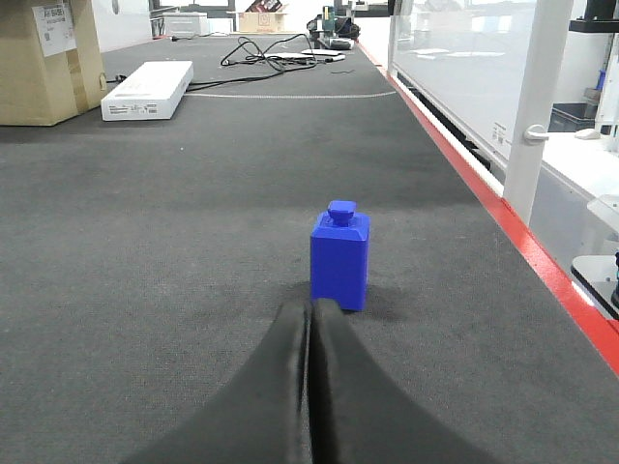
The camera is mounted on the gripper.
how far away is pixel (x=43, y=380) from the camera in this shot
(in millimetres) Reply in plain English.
The camera is 340 mm from pixel (x=43, y=380).
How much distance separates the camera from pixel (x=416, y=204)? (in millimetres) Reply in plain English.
It's roughly 619 mm from the lens.
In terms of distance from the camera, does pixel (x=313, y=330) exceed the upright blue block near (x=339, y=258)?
No.
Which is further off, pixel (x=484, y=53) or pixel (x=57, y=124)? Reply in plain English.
Looks like pixel (x=57, y=124).
